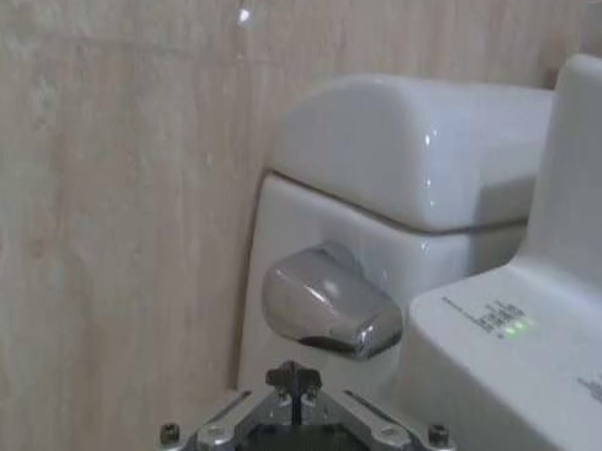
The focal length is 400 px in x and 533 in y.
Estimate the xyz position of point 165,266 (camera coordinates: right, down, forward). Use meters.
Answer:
(-0.102, 0.024, 0.298)

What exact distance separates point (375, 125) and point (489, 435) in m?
0.148

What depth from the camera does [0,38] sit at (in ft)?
0.713

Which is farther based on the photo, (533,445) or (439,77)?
(439,77)

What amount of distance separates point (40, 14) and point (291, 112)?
16.6 cm

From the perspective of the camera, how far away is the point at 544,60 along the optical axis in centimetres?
67.0

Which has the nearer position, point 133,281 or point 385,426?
point 385,426

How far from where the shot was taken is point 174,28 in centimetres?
28.1

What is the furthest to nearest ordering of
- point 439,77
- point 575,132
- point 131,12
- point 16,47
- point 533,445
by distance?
point 439,77 → point 131,12 → point 16,47 → point 575,132 → point 533,445

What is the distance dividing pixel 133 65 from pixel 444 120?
0.648 feet

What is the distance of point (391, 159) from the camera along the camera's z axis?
0.757 feet

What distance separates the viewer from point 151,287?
292 millimetres

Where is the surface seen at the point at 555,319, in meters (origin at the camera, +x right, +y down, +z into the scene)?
(0.105, 0.029, 0.169)

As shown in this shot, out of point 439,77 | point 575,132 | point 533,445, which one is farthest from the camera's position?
point 439,77

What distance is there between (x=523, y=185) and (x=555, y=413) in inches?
6.75

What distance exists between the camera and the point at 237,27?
313 millimetres

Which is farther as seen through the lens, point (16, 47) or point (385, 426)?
point (16, 47)

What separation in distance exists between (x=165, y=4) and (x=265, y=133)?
10.9 centimetres

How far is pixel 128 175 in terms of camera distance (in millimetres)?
272

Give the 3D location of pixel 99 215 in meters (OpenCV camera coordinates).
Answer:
(-0.135, -0.005, 0.262)

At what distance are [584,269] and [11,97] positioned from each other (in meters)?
0.303

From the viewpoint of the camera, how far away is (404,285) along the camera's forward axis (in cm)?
22.0

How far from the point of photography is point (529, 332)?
155mm
